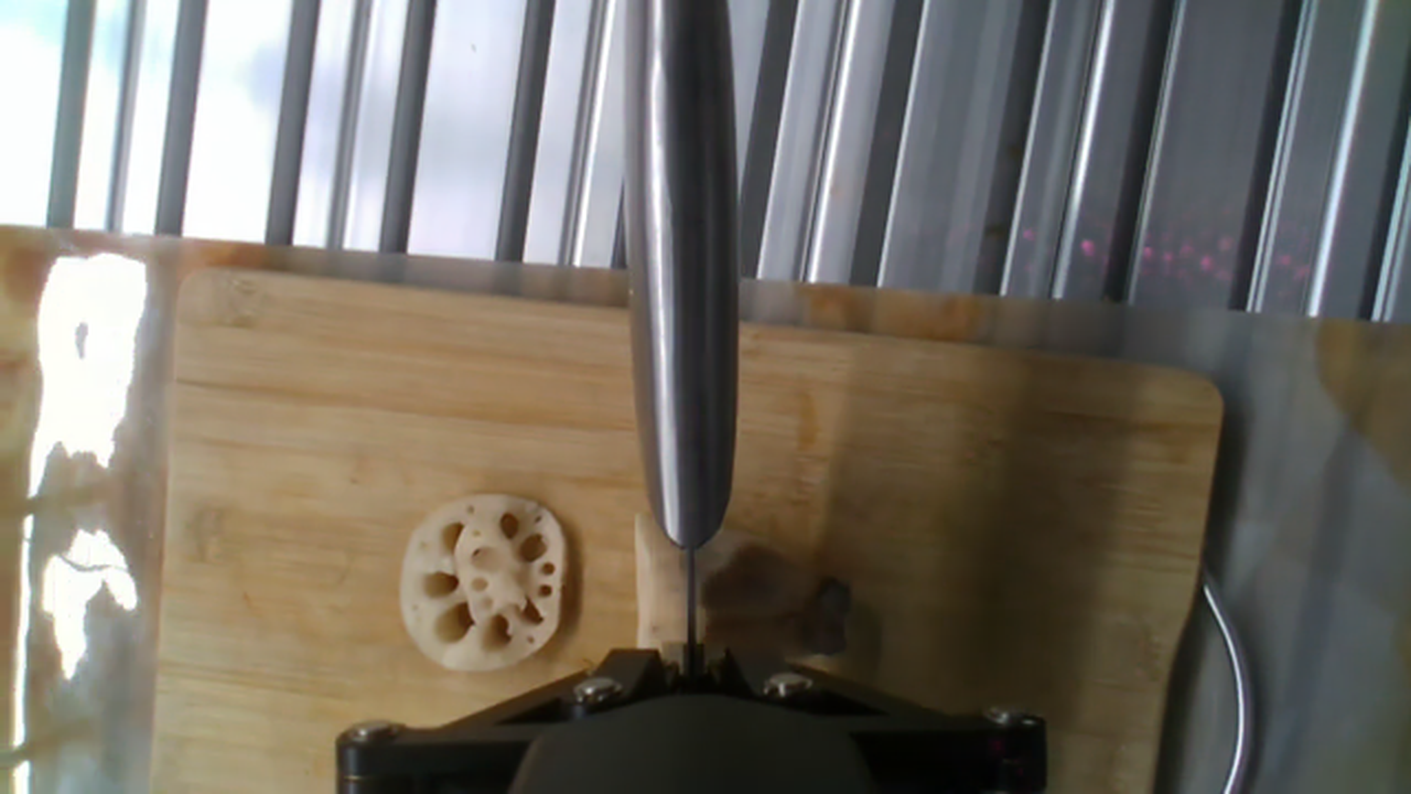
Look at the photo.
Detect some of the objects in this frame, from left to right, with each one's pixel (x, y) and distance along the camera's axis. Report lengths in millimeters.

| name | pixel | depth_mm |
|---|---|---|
| brown food piece | [750, 596] | 315 |
| wooden cutting board | [1026, 530] | 313 |

